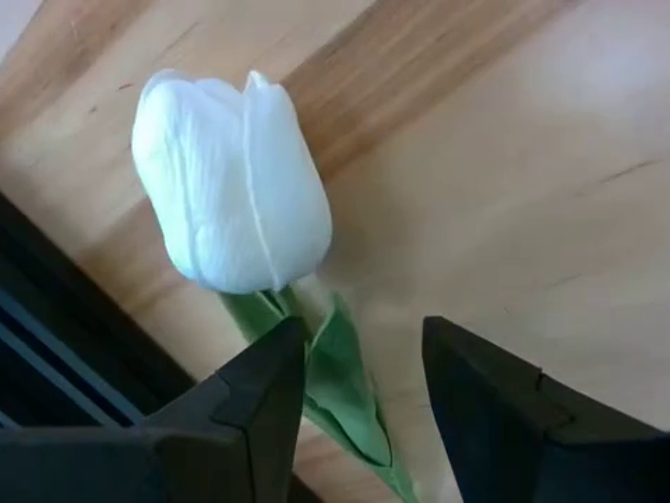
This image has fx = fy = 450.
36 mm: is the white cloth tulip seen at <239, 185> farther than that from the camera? yep
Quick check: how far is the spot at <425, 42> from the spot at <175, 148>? about 49 mm
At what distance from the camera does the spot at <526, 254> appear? about 99 mm
